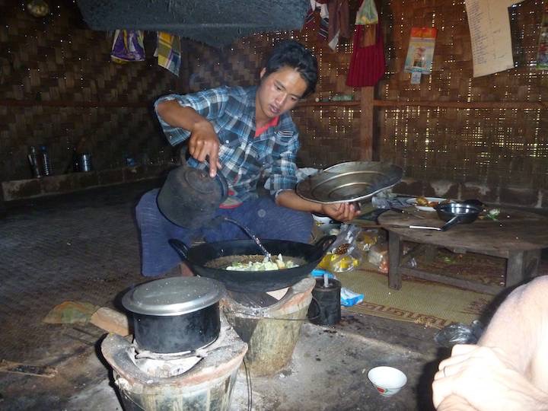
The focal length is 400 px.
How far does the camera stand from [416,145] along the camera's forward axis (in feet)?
17.6

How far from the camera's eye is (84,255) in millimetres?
3676

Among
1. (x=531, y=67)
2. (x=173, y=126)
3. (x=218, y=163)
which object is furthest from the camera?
(x=531, y=67)

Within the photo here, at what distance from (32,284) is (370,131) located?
166 inches

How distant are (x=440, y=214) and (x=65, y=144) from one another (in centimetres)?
598

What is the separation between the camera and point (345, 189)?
7.24ft

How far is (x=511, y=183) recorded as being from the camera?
15.7 feet

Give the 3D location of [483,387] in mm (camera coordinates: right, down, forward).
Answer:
(430, 374, 828)

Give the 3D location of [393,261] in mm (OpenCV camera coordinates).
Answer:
(854, 401, 2895)

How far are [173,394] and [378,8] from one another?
17.2 ft

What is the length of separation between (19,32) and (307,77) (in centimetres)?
560

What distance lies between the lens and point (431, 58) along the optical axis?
5004mm

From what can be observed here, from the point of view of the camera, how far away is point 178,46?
677 centimetres

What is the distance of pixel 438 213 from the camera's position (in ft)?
9.16

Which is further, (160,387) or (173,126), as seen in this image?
(173,126)

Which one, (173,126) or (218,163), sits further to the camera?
(173,126)

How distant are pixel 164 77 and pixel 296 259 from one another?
21.9ft

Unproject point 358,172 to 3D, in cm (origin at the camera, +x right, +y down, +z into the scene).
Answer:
(47, -19, 227)

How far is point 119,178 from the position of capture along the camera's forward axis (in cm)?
714

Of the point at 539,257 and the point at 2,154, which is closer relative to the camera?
the point at 539,257

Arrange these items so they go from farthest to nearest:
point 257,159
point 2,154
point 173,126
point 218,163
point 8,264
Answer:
point 2,154 → point 8,264 → point 257,159 → point 173,126 → point 218,163

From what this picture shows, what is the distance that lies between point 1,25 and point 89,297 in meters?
4.85

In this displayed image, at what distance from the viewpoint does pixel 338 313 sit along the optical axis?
2354 millimetres
